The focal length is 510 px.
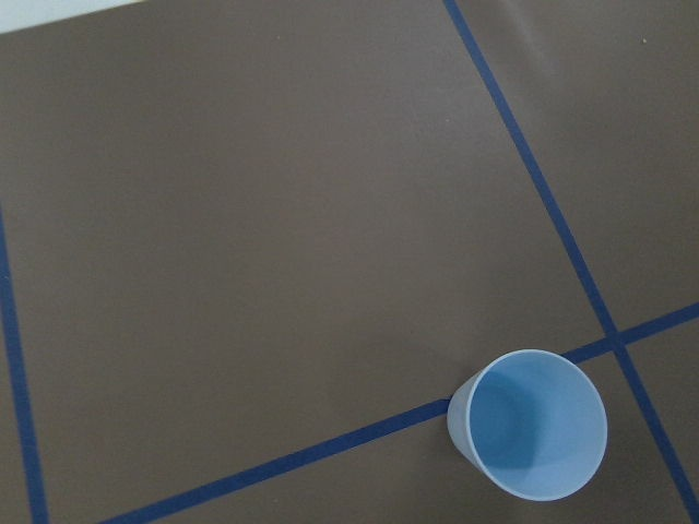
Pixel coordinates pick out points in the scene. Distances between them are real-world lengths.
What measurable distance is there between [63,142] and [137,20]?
0.125 metres

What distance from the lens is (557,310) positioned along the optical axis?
378 mm

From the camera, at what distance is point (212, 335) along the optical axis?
36.0 cm

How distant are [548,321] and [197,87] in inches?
13.09

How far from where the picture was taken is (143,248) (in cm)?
37.4

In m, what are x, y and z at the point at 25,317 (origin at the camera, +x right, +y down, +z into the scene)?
(-0.228, 0.037, 0.356)

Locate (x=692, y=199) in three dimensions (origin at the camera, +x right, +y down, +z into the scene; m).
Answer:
(0.280, -0.053, 0.411)

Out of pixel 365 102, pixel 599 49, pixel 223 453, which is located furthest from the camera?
pixel 599 49

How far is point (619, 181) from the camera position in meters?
0.412

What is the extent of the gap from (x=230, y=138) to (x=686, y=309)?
1.234ft

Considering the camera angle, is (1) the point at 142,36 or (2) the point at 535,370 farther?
(1) the point at 142,36

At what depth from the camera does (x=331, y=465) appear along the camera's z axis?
0.340m

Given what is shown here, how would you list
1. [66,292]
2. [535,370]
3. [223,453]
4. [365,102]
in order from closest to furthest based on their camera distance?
[535,370] → [223,453] → [66,292] → [365,102]

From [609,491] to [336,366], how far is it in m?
0.205

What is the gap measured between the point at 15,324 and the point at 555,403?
370 millimetres

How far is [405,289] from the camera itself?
0.376 m

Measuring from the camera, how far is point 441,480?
341 millimetres

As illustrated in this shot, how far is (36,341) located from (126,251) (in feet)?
0.280

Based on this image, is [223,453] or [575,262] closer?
[223,453]

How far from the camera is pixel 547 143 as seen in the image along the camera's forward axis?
16.45 inches

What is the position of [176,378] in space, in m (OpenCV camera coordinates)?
(-0.120, 0.079, 0.350)

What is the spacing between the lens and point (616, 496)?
1.130 ft

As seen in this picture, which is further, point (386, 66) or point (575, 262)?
point (386, 66)
